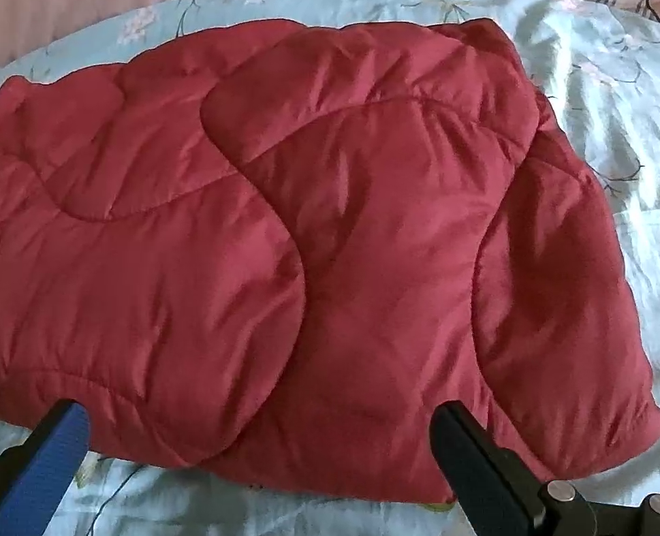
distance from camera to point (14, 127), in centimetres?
24.5 centimetres

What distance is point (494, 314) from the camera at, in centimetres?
14.7 centimetres

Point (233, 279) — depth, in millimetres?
154 millimetres

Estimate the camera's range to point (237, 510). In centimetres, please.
17.7 centimetres

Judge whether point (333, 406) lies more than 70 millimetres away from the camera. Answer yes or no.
yes

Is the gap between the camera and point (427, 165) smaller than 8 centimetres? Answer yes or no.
no

